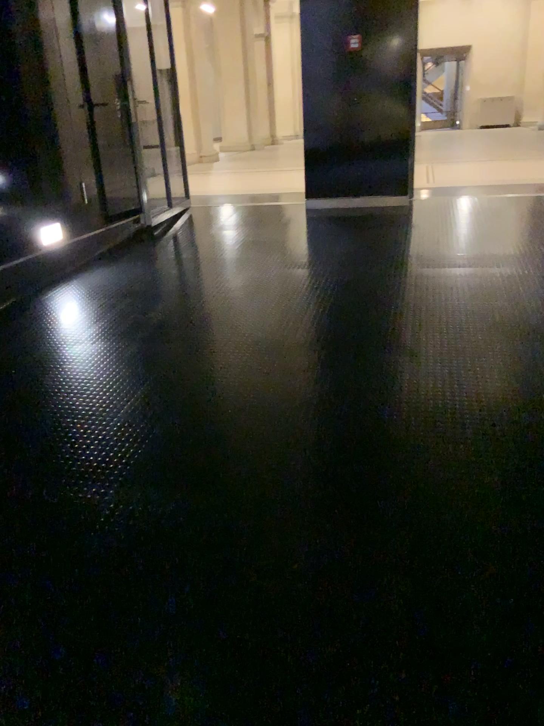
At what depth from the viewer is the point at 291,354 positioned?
2.98 m

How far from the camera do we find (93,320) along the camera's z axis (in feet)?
11.8

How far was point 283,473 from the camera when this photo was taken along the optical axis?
2.11 m

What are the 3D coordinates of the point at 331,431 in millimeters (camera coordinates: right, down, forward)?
(235, 294, 2334)

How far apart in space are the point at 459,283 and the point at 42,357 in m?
2.48

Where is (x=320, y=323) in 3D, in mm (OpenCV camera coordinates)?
(272, -175, 3322)

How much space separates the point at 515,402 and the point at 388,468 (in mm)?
714

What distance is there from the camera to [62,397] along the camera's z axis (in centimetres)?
272

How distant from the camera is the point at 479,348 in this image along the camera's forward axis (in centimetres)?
293

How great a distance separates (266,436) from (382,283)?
1847 mm

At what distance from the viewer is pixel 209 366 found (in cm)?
294

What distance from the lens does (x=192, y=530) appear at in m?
1.88

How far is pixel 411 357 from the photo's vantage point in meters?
2.87

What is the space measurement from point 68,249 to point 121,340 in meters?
1.60

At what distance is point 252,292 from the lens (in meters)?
3.89

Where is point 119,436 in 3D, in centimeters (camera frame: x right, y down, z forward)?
(-61, 33, 241)
